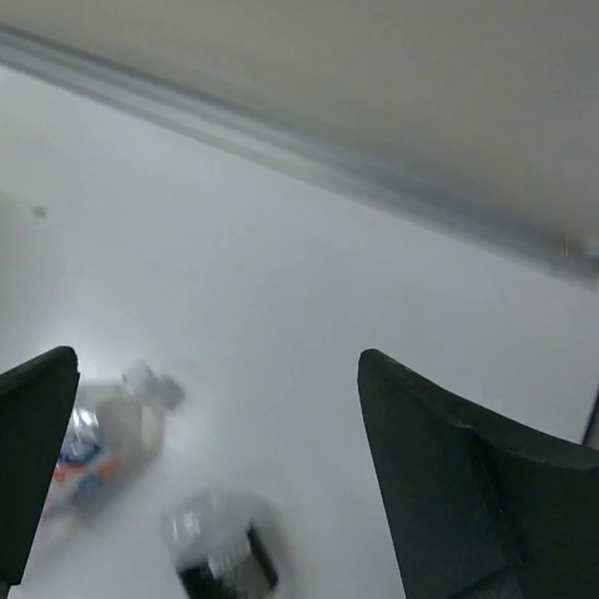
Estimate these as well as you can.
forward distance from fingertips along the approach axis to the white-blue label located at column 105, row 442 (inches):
2.6
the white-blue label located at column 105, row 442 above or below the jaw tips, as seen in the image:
below
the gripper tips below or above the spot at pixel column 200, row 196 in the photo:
below
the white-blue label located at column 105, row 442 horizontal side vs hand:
left
